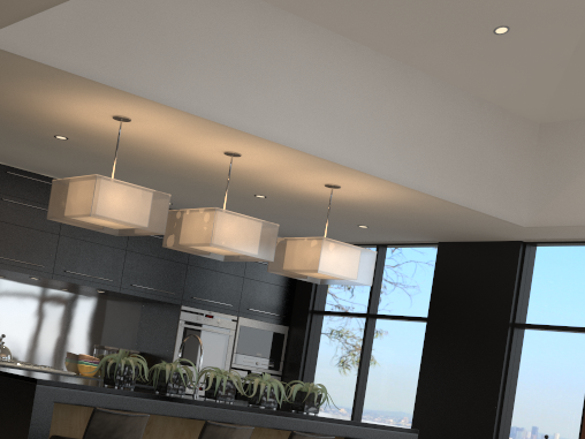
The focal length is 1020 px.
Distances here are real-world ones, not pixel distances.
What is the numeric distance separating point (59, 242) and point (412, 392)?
350 cm

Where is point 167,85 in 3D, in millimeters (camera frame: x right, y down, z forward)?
(-727, -770, 5973)

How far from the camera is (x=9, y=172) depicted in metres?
8.57

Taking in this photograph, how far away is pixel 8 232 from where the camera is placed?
8.57 metres

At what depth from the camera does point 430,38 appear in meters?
7.03

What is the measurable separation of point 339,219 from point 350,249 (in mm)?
1698

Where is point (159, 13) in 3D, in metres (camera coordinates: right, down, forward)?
(-0.77, -1.18, 5.95)

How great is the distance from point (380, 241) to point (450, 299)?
3.38ft

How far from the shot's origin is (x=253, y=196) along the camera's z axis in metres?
8.48

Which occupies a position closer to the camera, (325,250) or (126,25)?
(126,25)

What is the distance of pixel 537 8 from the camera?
22.3 ft

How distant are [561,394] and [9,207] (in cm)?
481

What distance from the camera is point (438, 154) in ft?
24.7

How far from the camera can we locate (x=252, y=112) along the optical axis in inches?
252

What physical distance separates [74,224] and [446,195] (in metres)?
2.75

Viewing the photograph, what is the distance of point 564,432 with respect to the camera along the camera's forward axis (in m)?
8.20

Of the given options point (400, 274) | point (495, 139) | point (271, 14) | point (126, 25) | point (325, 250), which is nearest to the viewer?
point (126, 25)

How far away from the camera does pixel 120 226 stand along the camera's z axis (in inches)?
252

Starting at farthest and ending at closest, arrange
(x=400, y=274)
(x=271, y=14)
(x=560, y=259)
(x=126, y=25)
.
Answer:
(x=400, y=274) > (x=560, y=259) > (x=271, y=14) > (x=126, y=25)

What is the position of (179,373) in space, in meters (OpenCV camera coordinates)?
(-0.70, 0.96, 6.27)

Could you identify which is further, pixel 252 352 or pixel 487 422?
pixel 252 352

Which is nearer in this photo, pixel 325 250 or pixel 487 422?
pixel 325 250

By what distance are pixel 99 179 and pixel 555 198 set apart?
374cm
